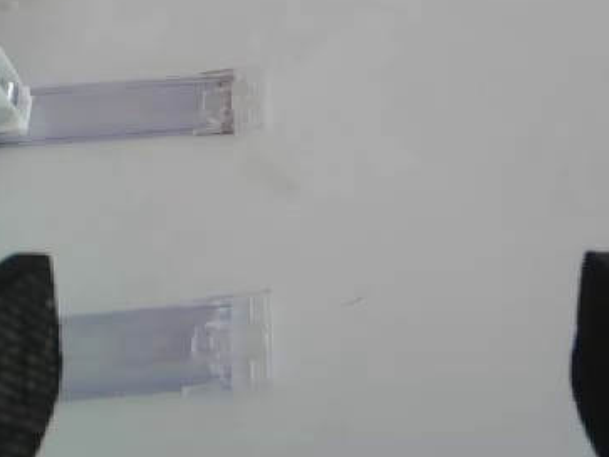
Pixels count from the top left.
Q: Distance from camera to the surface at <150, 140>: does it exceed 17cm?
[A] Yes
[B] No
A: [A]
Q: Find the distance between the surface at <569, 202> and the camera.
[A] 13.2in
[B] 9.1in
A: [A]
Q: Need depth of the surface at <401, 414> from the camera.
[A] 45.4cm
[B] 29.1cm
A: [B]
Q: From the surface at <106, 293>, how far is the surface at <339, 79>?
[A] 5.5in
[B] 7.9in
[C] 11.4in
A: [A]
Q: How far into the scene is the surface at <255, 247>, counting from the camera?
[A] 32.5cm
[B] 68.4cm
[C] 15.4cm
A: [A]
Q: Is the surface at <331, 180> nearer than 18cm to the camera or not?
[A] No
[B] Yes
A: [A]
